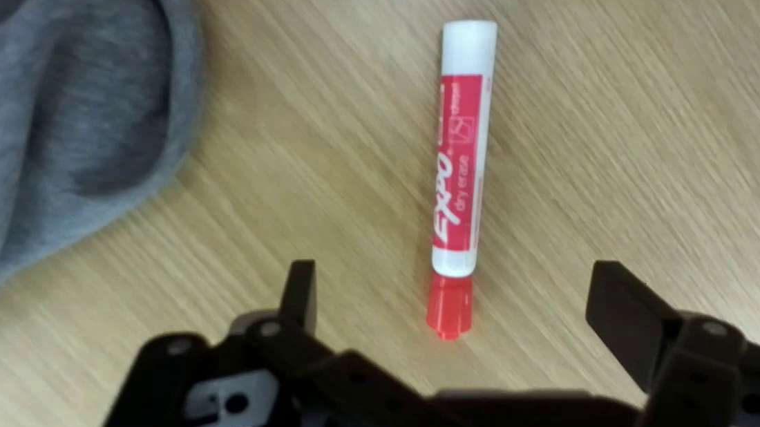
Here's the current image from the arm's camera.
the marker at column 470, row 34 width across = 0.6 inches
the marker at column 470, row 34 distance from viewpoint = 6.6 inches
the marker at column 470, row 34 longest dimension = 4.7 inches
